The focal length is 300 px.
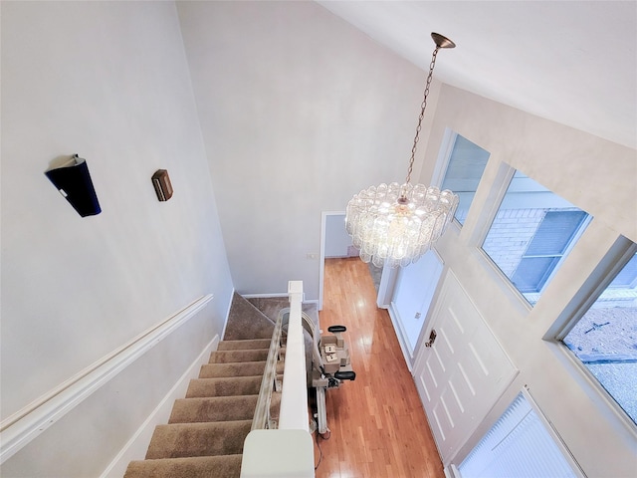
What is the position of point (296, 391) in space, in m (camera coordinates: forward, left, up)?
(1.46, 0.11, -0.75)

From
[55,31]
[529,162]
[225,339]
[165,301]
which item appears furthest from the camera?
[225,339]

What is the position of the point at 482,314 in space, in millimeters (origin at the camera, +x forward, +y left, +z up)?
(2680, -1482, -680)

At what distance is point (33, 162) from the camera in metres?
1.30

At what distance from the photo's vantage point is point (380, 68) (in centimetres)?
337

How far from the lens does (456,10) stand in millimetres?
1012

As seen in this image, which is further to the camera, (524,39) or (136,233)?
(136,233)

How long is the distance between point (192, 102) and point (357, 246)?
2.55 m

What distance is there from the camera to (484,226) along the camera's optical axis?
9.16 ft

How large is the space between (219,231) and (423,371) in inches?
138

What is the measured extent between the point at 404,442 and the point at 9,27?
4775 millimetres

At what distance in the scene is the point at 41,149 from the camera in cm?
135

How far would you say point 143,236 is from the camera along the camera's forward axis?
2.22 meters

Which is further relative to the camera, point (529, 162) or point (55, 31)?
point (529, 162)

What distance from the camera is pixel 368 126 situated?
3758mm

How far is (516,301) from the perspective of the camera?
2305 millimetres

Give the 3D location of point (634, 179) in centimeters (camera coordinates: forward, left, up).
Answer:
(142, -152, 28)

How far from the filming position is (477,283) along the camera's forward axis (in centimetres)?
275

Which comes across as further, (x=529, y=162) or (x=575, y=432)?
(x=529, y=162)

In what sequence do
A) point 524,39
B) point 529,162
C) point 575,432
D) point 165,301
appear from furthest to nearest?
point 165,301, point 529,162, point 575,432, point 524,39

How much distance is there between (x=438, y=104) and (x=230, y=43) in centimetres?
243

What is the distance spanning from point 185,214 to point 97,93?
1.48m

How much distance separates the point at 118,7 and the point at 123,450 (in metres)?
2.95
